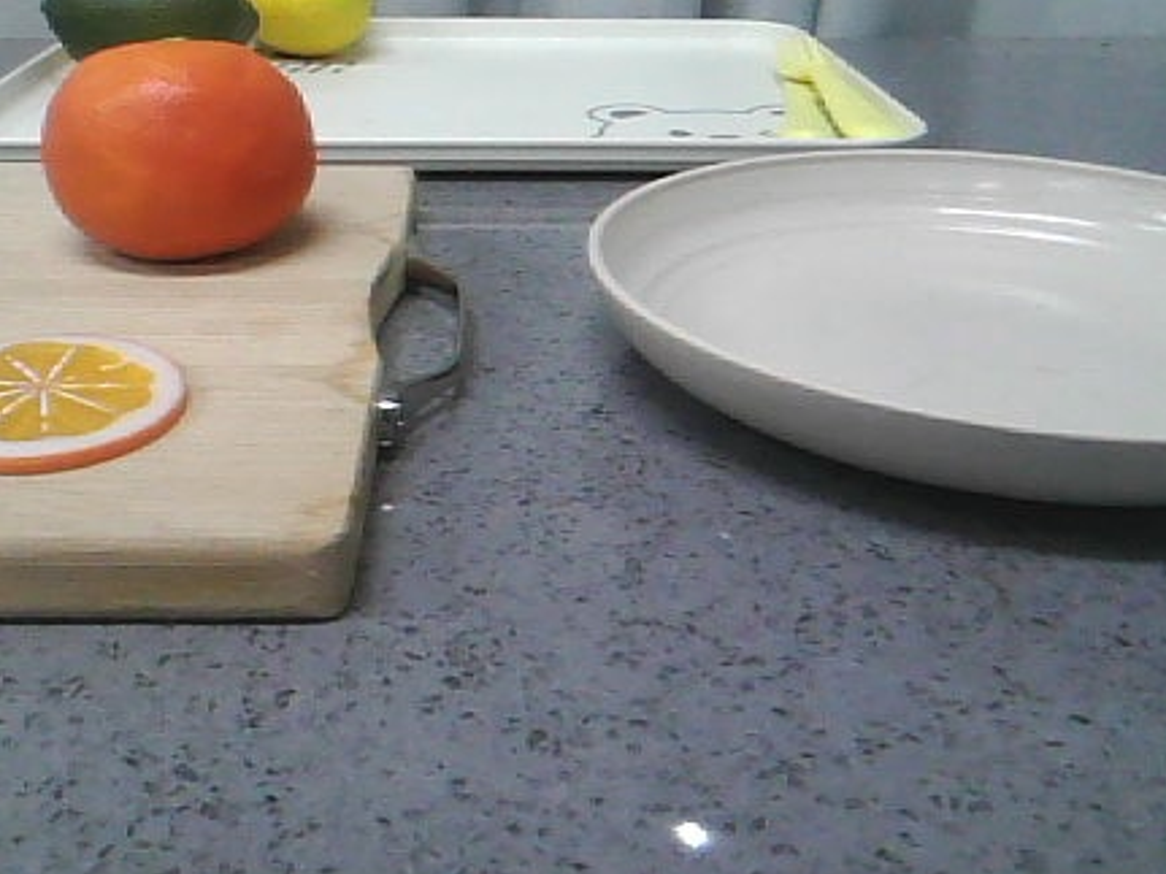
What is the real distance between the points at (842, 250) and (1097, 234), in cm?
7.3
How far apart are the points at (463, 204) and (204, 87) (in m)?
0.172
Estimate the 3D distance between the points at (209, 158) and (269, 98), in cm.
2.5
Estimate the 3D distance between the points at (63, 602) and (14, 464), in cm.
3.2
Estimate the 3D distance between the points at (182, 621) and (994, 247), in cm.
28.3
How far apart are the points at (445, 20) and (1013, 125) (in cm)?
37.2
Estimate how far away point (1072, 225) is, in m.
0.399
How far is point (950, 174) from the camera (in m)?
0.414
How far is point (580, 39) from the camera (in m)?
0.719
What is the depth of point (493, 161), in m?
0.484
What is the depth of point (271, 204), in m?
0.348
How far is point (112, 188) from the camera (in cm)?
33.4
